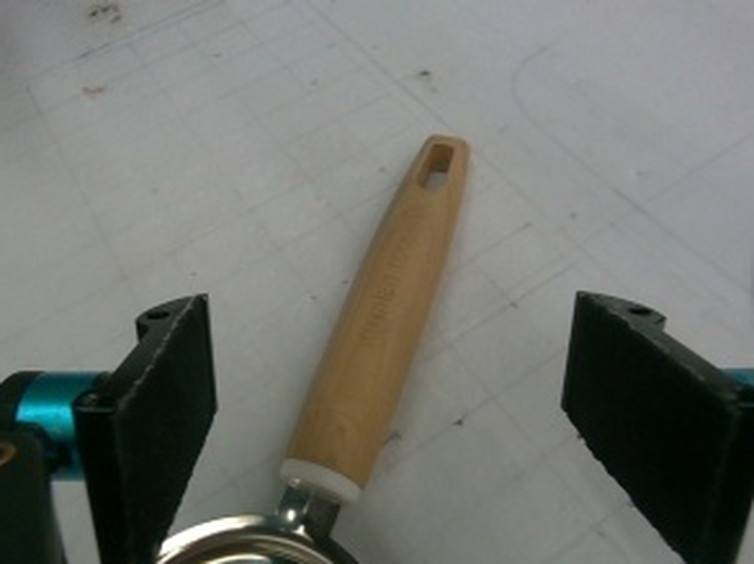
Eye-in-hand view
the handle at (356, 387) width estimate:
2.1 cm
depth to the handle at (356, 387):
13.7 cm
